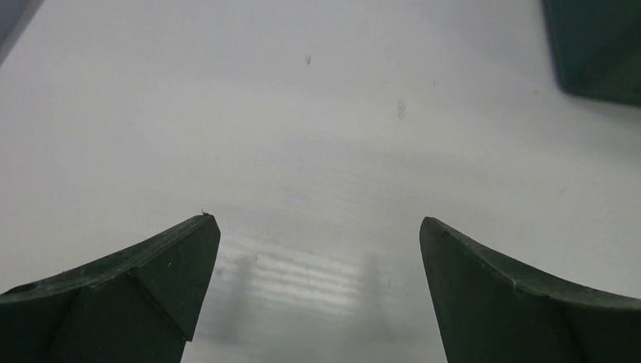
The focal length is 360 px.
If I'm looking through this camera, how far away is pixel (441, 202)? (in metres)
0.221
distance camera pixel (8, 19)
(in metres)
0.251
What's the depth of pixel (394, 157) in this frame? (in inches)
9.1
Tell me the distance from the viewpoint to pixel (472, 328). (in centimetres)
9.1
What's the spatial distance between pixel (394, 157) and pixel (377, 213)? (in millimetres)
40
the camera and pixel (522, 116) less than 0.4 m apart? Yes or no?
yes
